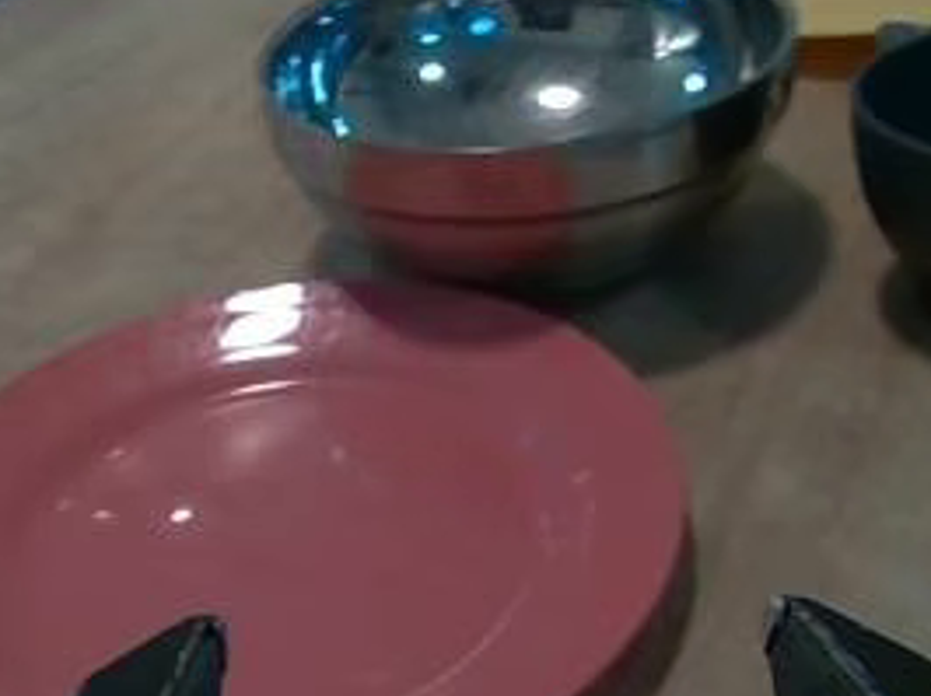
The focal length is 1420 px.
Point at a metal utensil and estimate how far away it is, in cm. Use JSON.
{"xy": [530, 113], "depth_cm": 47.3}
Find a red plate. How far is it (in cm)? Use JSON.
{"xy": [414, 484], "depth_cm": 37.7}
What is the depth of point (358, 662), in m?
0.329
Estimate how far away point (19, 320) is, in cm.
48.2
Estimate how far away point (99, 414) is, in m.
0.411
